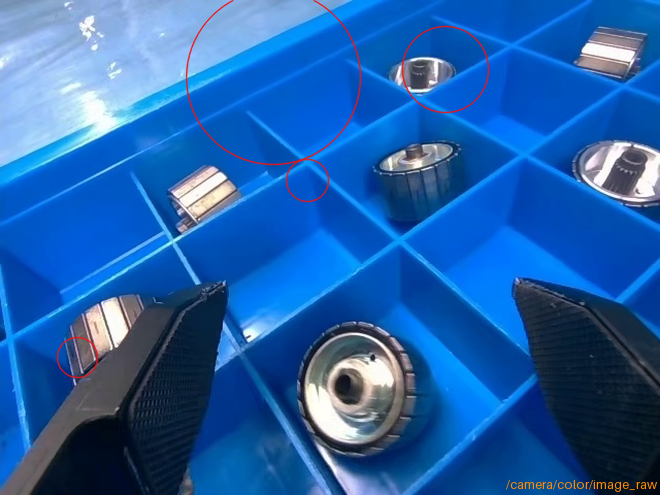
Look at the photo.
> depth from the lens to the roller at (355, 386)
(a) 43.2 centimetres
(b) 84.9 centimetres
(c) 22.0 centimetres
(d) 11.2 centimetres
(d)
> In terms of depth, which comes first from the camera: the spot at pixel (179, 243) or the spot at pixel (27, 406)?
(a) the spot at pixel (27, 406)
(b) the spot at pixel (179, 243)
(a)
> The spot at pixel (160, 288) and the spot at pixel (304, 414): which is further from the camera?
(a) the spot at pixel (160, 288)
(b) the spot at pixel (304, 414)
(a)
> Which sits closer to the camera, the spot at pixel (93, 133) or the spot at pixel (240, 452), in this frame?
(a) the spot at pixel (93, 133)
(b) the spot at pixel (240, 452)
(b)
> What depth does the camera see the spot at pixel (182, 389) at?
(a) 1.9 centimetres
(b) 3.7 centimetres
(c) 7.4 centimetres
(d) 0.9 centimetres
(c)
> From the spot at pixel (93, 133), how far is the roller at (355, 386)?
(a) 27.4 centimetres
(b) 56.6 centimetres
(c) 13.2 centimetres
(c)
